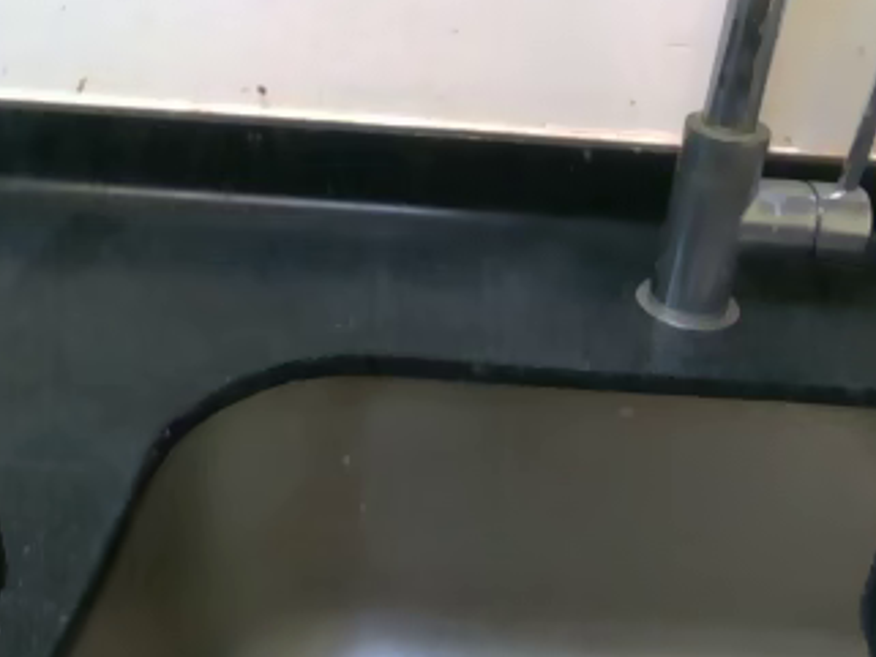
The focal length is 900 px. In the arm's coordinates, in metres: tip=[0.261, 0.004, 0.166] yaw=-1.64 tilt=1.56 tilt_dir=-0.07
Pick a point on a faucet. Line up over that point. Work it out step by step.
Faucet: pixel (738, 211)
Spot straight below the gripper: below the picture
Gap right in the picture ≈ 0.129 m
Gap up in the picture ≈ 0.280 m
Picture right, in the arm's axes = (cos(yaw), sin(yaw)) = (cos(-1.64), sin(-1.64)) = (-0.069, -0.998)
Picture up, in the arm's axes = (-sin(yaw), cos(yaw)) = (0.998, -0.069)
Move = gap right × picture right + gap up × picture up = 0.129 × (-0.069, -0.998) + 0.280 × (0.998, -0.069) = (0.271, -0.148) m
Target = tip + move = (0.261, 0.004) + (0.271, -0.148) = (0.532, -0.144) m
Distance to move = √(0.271² + (-0.148)²) = 0.309 m
Already lined up (within 0.02 m)? 0.309 ≥ 0.02, so no
